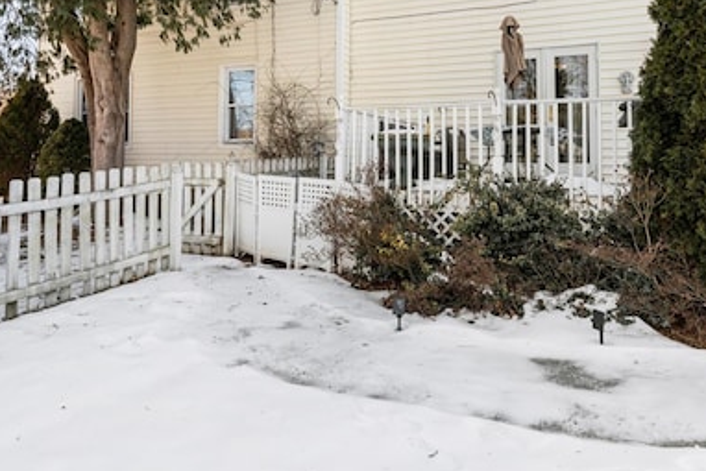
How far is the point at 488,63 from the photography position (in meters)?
10.1

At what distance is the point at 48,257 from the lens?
5165mm

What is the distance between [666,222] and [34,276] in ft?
17.2

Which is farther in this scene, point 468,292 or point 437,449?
point 468,292

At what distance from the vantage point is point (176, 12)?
9.88m

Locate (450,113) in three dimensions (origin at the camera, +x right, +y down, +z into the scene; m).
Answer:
(1.76, -2.20, 10.43)

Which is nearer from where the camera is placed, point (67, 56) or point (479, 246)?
point (479, 246)

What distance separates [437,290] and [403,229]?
890 mm

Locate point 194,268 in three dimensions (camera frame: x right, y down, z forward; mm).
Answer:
(-1778, 365, 6819)

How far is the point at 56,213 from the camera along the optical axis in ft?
17.2

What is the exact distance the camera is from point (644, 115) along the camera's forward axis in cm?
490

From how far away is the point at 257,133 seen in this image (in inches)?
461

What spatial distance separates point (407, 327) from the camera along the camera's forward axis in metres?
4.89

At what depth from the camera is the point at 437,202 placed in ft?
20.5

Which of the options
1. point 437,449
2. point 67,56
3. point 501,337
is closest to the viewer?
point 437,449

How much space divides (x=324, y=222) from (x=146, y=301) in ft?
6.67

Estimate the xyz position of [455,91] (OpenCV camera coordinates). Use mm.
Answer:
(1865, -2609, 10439)

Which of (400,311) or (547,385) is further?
(400,311)

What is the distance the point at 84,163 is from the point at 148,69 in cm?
261

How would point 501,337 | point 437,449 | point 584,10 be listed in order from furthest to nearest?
point 584,10, point 501,337, point 437,449

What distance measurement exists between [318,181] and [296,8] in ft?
19.4

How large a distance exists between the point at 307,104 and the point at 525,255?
6.86 meters

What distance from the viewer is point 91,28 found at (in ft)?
31.1
